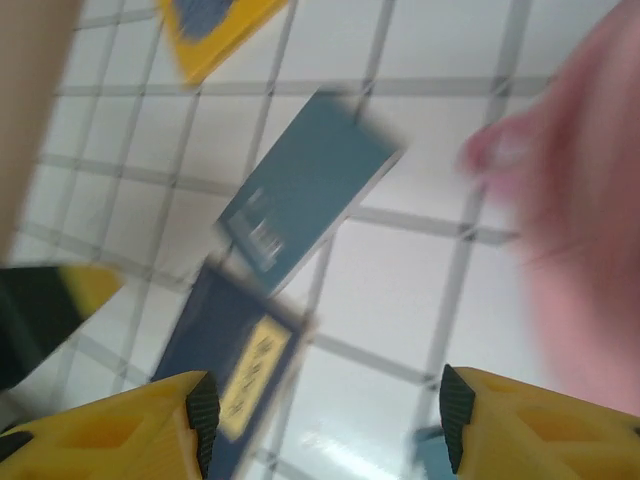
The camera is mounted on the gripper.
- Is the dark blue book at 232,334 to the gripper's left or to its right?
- Left
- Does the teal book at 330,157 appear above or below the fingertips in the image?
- Above
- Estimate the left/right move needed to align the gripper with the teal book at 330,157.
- 0.5 centimetres to the right
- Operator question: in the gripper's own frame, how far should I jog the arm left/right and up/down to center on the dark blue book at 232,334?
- 7.6 centimetres to the left, 14.3 centimetres down
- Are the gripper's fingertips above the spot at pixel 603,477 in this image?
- Yes
